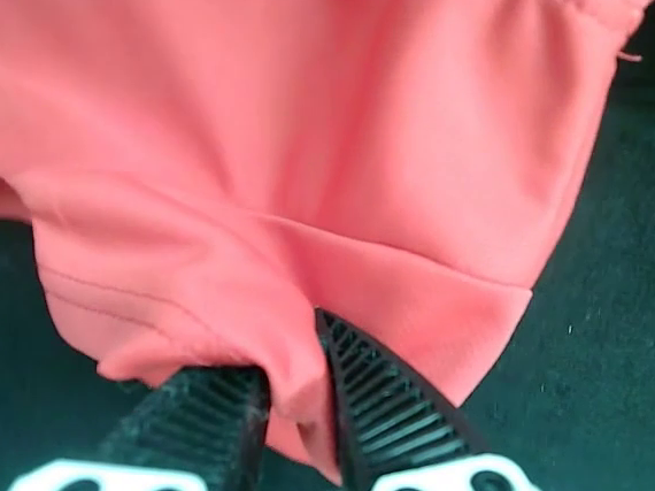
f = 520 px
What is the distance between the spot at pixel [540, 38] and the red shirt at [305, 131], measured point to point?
0.078 m.
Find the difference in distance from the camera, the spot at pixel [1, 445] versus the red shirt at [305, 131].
0.043 m.
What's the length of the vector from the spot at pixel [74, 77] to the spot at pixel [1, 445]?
0.152 m.
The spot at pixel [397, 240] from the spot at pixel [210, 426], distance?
0.088 m.
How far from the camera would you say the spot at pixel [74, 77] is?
0.161 m.
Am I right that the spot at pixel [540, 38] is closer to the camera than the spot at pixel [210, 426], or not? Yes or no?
No.
